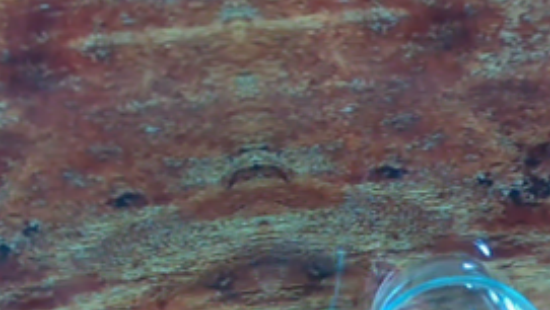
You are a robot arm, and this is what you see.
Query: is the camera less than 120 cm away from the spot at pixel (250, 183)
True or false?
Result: True
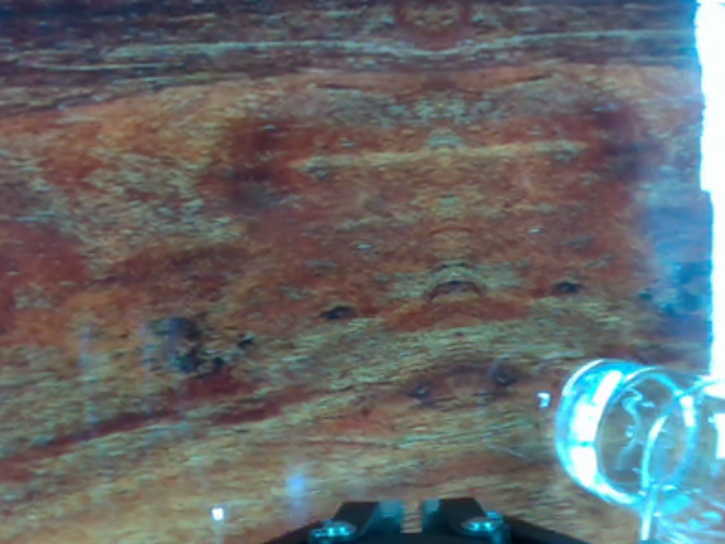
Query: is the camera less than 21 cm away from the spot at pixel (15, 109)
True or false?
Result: False
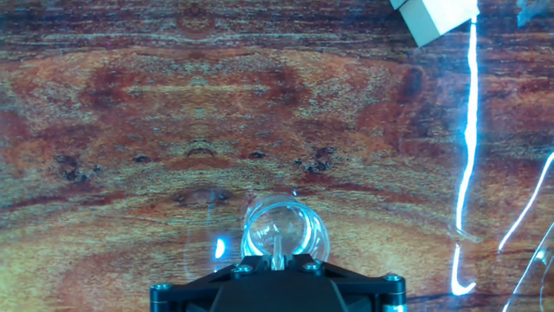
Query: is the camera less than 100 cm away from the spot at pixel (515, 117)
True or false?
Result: True
